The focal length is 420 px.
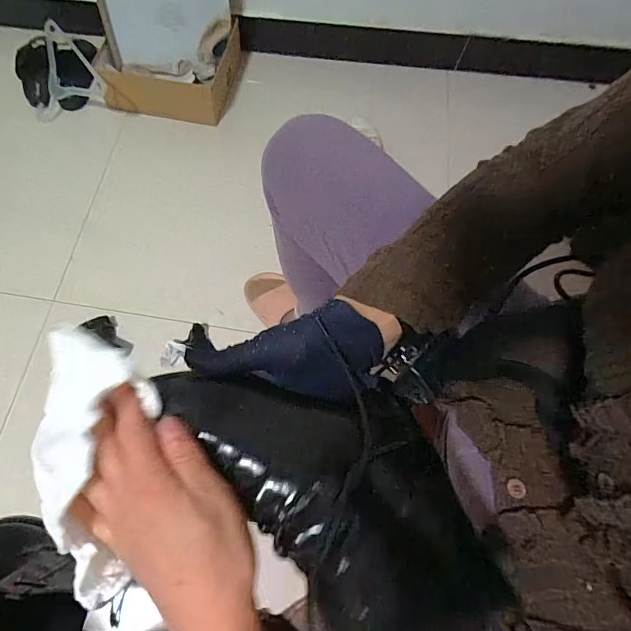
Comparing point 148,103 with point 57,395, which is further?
point 148,103

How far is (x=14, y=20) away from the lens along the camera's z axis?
3.424ft

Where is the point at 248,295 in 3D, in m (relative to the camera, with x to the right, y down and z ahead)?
(-0.148, -0.042, 0.869)

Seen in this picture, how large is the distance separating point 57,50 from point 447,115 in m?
1.061

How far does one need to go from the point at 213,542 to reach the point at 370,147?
0.397 metres

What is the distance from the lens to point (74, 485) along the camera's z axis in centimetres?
24.0

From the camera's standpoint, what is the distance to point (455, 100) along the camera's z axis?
1181mm

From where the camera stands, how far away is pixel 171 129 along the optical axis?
1077 mm

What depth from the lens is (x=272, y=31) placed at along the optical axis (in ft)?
3.613

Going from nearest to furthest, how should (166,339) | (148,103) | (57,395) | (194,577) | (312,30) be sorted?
(194,577)
(57,395)
(166,339)
(148,103)
(312,30)

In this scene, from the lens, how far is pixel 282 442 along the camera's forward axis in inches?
11.67

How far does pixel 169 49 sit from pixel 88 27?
297 mm

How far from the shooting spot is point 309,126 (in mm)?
451

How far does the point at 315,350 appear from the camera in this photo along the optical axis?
0.321 meters

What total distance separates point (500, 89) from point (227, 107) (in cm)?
74.4

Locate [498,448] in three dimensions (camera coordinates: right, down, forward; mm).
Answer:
(133, 99, 344)

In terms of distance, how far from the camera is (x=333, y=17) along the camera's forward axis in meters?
1.081

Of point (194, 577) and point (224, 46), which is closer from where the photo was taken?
point (194, 577)

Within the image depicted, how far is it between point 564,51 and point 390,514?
1.249 metres

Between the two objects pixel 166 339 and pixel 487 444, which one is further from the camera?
pixel 166 339

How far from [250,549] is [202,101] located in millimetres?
1039

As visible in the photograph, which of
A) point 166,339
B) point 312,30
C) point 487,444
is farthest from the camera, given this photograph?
point 312,30

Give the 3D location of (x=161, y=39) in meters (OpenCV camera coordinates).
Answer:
(-0.397, -0.704, 0.992)
